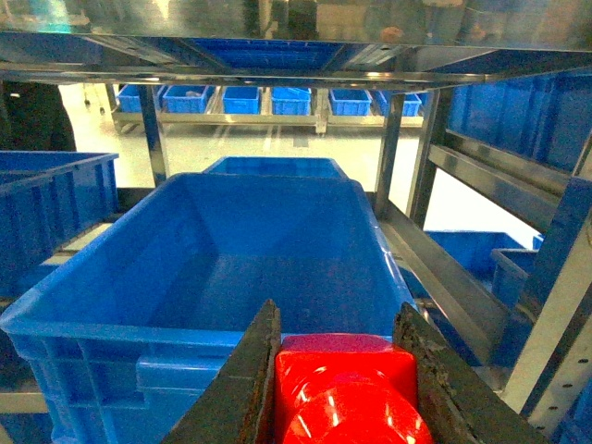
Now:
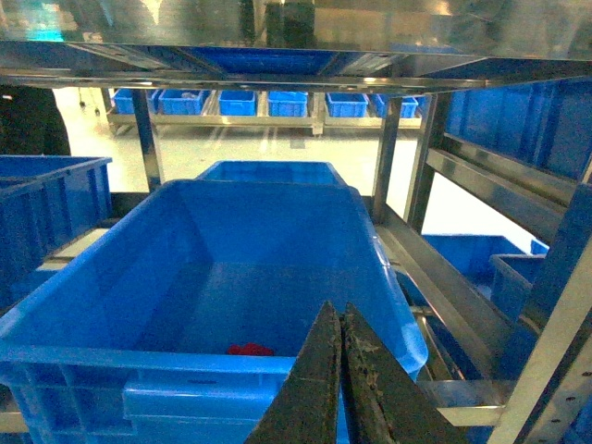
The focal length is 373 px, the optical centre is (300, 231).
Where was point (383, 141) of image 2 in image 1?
[385, 139]
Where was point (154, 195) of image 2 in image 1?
[162, 187]
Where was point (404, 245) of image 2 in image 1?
[406, 240]
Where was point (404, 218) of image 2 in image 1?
[407, 214]
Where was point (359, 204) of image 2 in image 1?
[362, 197]
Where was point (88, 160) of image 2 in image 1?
[95, 156]
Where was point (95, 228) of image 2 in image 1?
[102, 223]
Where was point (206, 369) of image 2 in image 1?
[215, 343]
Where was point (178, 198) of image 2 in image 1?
[185, 191]
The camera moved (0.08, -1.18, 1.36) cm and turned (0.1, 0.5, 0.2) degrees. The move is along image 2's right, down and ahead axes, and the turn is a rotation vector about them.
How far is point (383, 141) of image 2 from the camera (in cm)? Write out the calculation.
Same point in image 1: (385, 139)
Lens distortion: small
With the camera's turn undone = (385, 139) rotated by (-0.1, -0.5, -0.2) degrees = (381, 140)
Disparity in x = 381 − 383 = -2 px, too small to triangulate
Depth by eye ≈ 101.4 cm
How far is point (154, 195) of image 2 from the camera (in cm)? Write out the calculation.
Same point in image 1: (162, 187)
Lens distortion: small
With the camera's turn undone = (162, 187) rotated by (-0.1, -0.5, -0.2) degrees = (158, 188)
Disparity in y = 188 − 195 = -7 px, too small to triangulate
Depth by eye ≈ 57.8 cm
